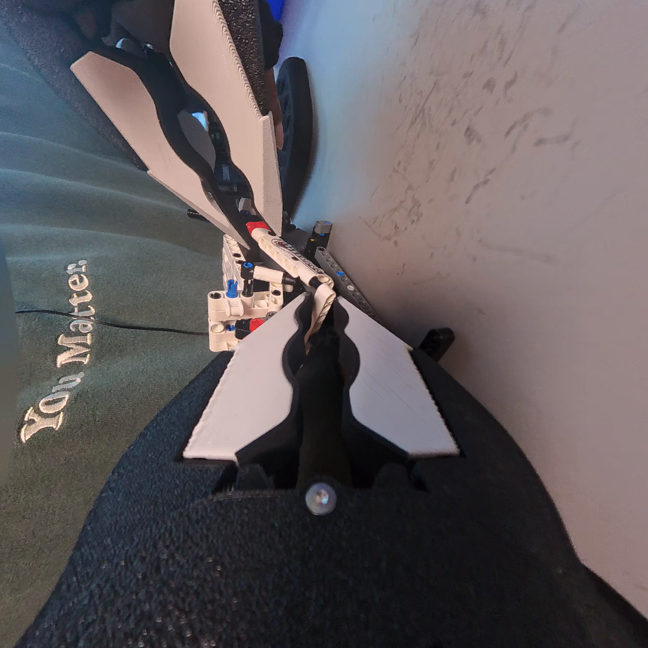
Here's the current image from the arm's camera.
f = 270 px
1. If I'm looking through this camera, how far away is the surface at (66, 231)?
Looking through the camera, the surface at (66, 231) is about 7.9 inches away.
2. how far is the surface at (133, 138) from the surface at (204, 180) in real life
The estimated distance from the surface at (133, 138) to the surface at (204, 180) is 1.3 inches.
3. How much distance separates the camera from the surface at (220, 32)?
The distance between the lens and the surface at (220, 32) is 4.1 inches.
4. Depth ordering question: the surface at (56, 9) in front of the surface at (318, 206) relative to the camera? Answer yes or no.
Yes
